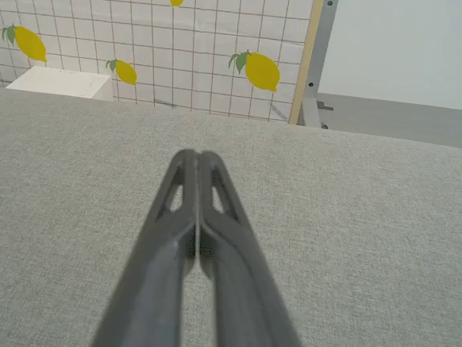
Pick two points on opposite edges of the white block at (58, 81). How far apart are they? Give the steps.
Real size ≈ 24.7 cm
Endpoints: (19, 77), (112, 88)
Size in the image = √((112 − 19)² + (88 − 77)²) = 94 px
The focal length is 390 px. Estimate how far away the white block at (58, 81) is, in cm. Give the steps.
Depth = focal length × real size / size in the image = 390 × 24.7 / 94 = 102.5 cm
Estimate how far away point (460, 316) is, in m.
0.235
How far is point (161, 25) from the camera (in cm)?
91.0
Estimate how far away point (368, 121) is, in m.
1.114
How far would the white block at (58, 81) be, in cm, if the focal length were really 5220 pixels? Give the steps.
Depth = focal length × real size / size in the image = 5220 × 24.7 / 94 = 1371.6 cm
